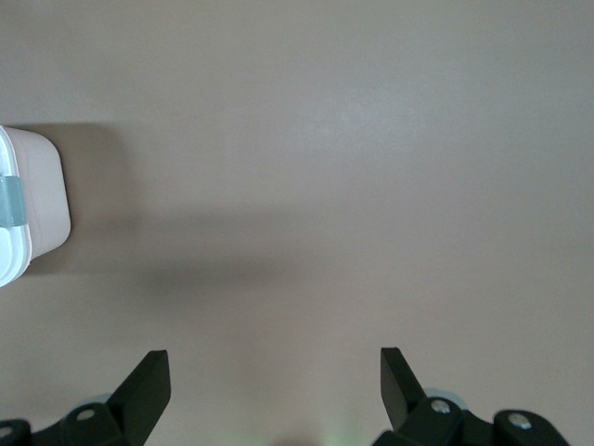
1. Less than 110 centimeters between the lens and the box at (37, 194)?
Yes
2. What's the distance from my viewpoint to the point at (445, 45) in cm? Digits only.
55.7
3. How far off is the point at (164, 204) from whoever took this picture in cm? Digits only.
61.2
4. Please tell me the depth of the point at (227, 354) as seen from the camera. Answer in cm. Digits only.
66.1
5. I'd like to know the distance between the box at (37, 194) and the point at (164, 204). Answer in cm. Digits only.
17.9
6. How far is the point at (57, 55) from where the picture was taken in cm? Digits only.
57.1
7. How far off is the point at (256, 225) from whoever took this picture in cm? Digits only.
61.5
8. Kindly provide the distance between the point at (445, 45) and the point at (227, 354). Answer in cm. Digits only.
64.1
